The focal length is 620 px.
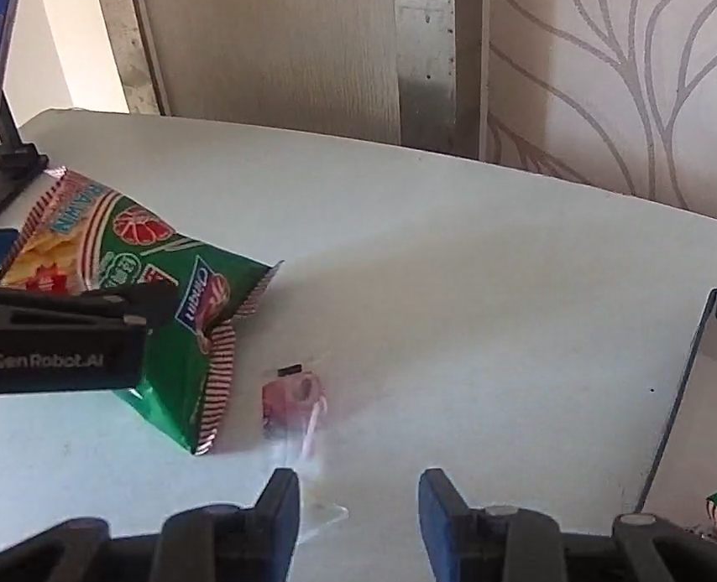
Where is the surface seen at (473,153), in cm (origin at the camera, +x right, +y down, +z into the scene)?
(10.1, -12.1, 53.1)

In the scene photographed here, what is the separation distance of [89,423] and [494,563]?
0.241 metres

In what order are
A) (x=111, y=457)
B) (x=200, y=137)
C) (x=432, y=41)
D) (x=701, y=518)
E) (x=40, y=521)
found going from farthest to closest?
(x=200, y=137), (x=432, y=41), (x=111, y=457), (x=40, y=521), (x=701, y=518)

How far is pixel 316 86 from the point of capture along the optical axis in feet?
1.741

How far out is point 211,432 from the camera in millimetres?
261

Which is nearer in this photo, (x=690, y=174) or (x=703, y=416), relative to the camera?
(x=703, y=416)

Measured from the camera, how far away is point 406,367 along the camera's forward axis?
0.288 m

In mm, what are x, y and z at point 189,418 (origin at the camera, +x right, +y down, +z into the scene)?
(-73, 55, 258)

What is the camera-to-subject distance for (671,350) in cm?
28.2

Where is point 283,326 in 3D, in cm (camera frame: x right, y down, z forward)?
(-3.8, 1.8, 31.5)

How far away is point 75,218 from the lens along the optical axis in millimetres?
255

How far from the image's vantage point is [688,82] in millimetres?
415

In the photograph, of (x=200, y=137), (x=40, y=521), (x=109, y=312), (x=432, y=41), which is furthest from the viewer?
(x=200, y=137)

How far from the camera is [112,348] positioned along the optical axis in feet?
0.549

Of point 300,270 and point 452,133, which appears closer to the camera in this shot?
point 300,270

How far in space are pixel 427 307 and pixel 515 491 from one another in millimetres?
112

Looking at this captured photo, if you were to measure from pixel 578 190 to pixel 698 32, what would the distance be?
16.9 centimetres

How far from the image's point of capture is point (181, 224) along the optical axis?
15.40 inches

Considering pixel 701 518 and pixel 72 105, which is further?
pixel 72 105

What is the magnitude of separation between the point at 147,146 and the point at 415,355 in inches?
12.29

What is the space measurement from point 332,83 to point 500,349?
322mm

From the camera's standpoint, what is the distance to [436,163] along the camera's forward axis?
0.422 meters

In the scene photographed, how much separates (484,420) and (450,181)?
0.190m
